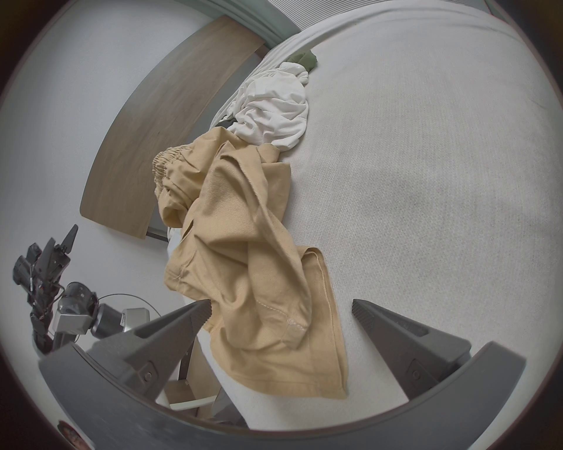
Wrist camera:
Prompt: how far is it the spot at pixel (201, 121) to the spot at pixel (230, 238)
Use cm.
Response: approx. 89.8 cm

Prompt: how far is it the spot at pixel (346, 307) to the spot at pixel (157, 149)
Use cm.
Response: approx. 89.7 cm

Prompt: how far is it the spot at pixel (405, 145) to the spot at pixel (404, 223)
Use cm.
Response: approx. 6.6 cm

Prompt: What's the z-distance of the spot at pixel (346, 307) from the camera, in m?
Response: approx. 0.093 m

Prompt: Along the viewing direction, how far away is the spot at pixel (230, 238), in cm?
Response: approx. 10.1 cm

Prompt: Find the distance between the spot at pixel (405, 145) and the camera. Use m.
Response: approx. 0.091 m

